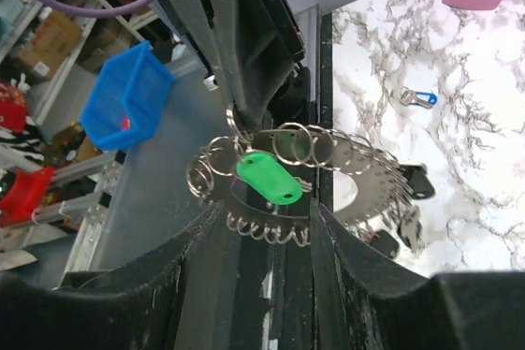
<question>Would the blue bin near (115, 127) take up less room on the table than the green key near (260, 171)?</question>
<answer>No.</answer>
<question>To photograph it on a seamless paper sweep, which of the green key near (260, 171) or the blue bin near (115, 127) would need the shorter sheet?</question>
<answer>The green key.</answer>
